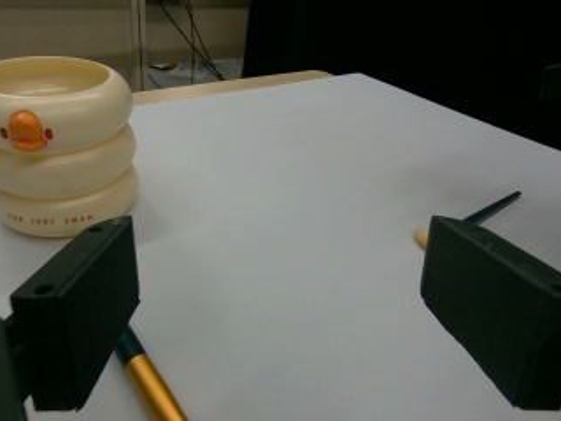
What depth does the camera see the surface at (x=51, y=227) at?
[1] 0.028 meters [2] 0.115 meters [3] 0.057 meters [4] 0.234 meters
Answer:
4
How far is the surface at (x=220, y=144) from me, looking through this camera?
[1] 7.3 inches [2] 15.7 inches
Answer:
2
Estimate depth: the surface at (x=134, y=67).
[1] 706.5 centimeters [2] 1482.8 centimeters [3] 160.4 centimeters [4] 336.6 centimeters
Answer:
3
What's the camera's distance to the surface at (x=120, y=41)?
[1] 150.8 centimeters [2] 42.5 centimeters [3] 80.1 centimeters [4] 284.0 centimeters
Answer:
1
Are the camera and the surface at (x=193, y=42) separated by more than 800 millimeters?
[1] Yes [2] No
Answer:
1
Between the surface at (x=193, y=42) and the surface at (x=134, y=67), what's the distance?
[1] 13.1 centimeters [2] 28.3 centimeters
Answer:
2
